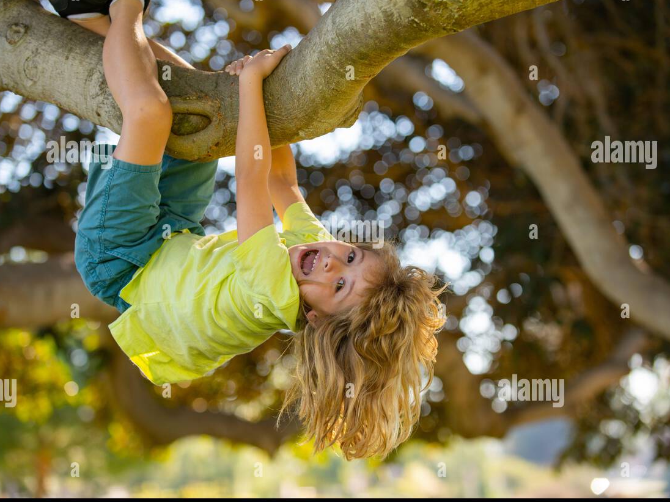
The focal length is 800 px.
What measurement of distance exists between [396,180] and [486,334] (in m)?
1.65

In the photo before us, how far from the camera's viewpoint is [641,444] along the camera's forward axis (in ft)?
30.1

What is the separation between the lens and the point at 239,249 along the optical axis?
2489 millimetres

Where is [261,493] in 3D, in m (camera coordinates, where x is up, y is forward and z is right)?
(-6.19, 20.42, -1.88)

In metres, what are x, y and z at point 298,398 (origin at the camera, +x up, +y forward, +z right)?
(-0.56, 3.05, -0.14)

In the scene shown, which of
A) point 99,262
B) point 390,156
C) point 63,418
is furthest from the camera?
point 63,418

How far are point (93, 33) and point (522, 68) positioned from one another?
481cm

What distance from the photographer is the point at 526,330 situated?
7.32m

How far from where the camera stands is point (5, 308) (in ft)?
17.8

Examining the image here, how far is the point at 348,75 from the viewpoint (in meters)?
2.15

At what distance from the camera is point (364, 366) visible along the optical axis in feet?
8.88

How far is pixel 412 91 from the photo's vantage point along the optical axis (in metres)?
6.49

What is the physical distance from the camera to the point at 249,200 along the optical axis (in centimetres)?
252

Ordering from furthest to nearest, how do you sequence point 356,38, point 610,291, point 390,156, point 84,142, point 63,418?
point 63,418, point 390,156, point 84,142, point 610,291, point 356,38

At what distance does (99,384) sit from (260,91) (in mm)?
6873

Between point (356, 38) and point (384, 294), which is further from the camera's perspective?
point (384, 294)

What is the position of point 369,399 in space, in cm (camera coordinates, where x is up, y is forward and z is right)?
(-51, 274, 12)

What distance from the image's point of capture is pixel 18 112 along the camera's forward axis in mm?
6160

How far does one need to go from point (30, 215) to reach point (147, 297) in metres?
3.84

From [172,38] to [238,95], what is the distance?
4.69m

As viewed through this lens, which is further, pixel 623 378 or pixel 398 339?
pixel 623 378

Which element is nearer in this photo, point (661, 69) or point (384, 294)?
point (384, 294)

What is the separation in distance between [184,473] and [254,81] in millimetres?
29433
